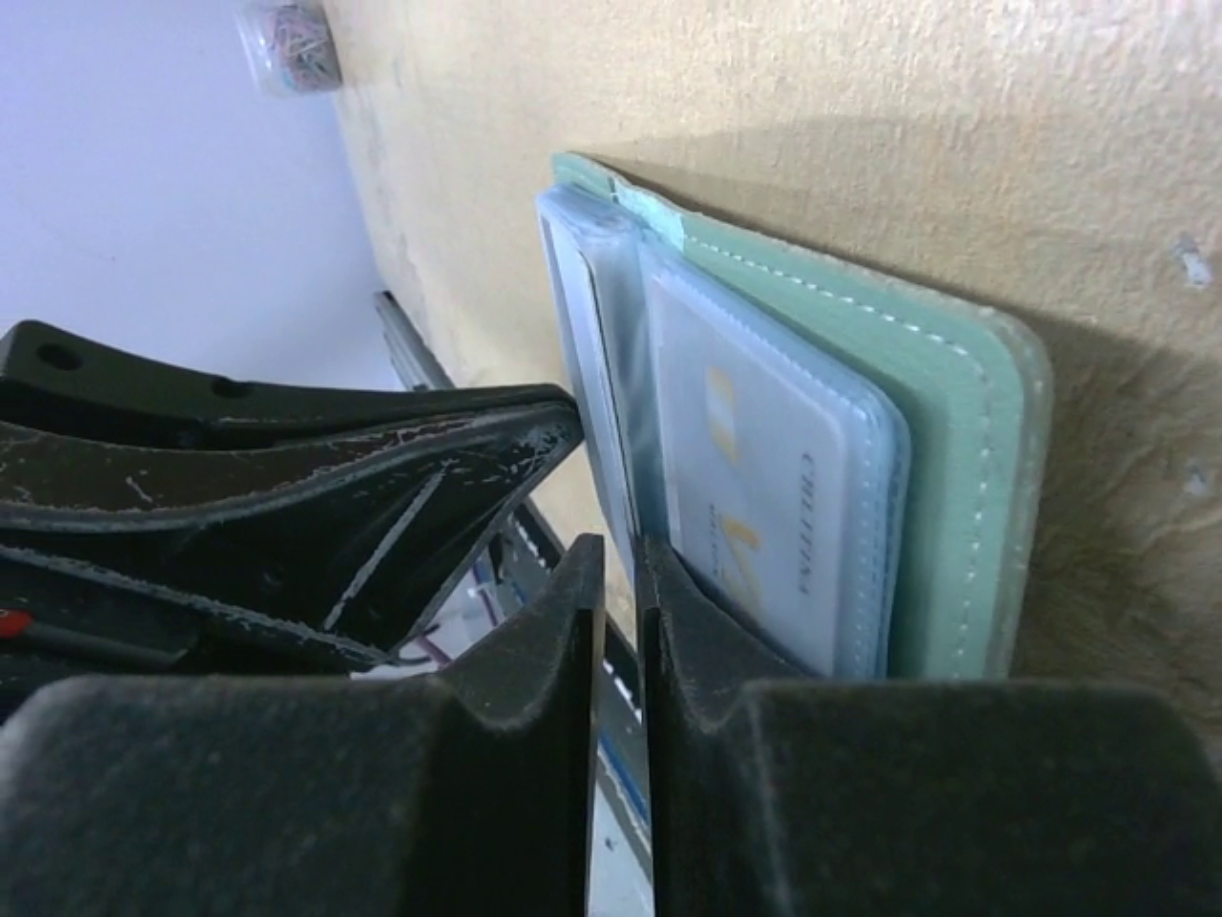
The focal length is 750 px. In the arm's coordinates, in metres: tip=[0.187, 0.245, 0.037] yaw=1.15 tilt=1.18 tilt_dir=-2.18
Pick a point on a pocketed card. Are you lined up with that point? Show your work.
Pocketed card: pixel (787, 447)
Going straight down, the gripper lands at: (738, 510)
Error right in the image ~ 0.035 m
Error up in the image ~ 0.050 m
Image right, in the arm's axes = (cos(yaw), sin(yaw)) = (cos(1.15), sin(1.15)) = (0.408, 0.913)
Image up, in the arm's axes = (-sin(yaw), cos(yaw)) = (-0.913, 0.408)
Move = error right * image right + error up * image up = 0.035 * (0.408, 0.913) + 0.050 * (-0.913, 0.408) = (-0.031, 0.052) m
Target = tip + move = (0.187, 0.245) + (-0.031, 0.052) = (0.156, 0.297) m
Distance to move = sqrt((-0.031)**2 + 0.052**2) = 0.061 m
Lined up (within 0.02 m)? 0.061 >= 0.02, so no
